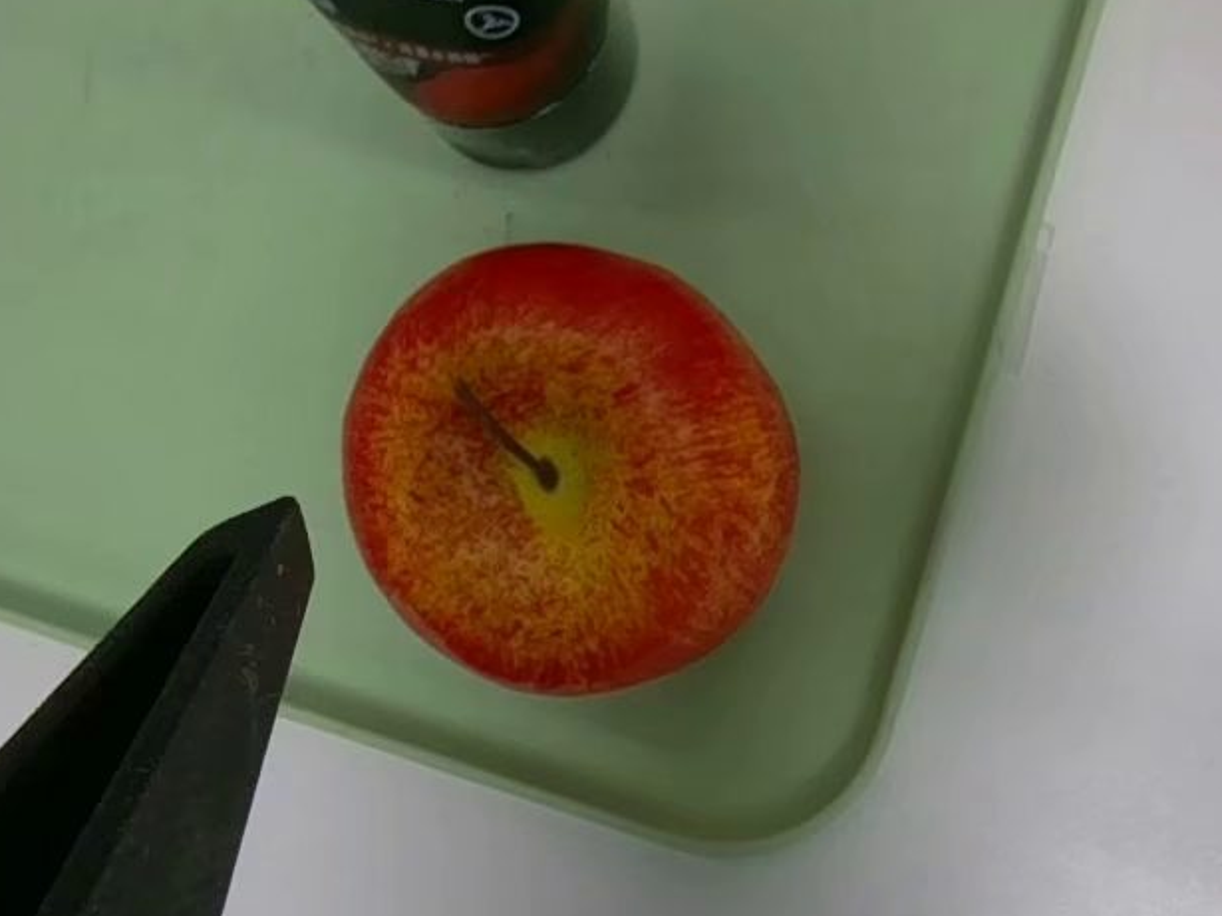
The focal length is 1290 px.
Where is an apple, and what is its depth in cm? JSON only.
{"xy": [571, 440], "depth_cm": 20.8}
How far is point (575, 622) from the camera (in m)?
0.205
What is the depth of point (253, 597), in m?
0.104
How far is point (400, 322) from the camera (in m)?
0.212
